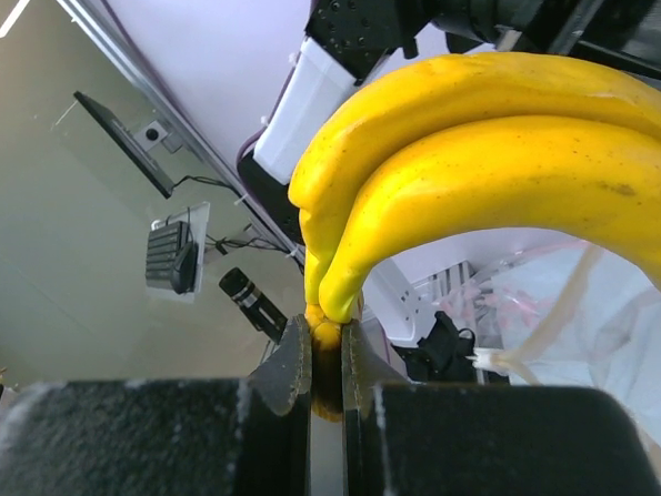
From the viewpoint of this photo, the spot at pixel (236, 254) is 99.4 cm away.
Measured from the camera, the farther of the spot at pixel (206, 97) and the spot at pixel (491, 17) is the spot at pixel (206, 97).
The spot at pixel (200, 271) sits 76.9 cm from the camera.
